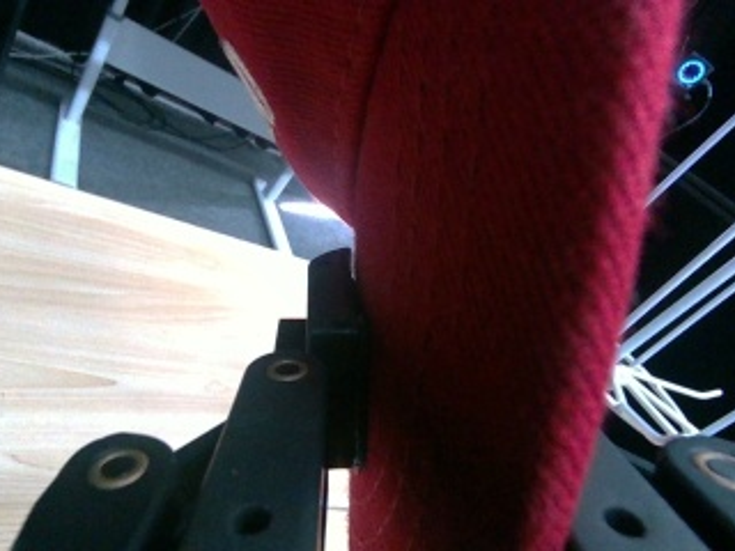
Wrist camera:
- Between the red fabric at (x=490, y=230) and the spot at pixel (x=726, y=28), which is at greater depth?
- The spot at pixel (x=726, y=28).
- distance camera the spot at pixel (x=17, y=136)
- 1235 mm.
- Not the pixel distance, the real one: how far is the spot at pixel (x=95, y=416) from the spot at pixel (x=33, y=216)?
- 171 mm.
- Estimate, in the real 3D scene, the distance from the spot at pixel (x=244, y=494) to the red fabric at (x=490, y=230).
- 38 mm.
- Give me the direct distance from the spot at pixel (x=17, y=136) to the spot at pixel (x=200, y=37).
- 658 mm.
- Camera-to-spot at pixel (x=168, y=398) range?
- 320 mm.
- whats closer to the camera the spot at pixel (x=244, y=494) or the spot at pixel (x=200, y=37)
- The spot at pixel (x=244, y=494).
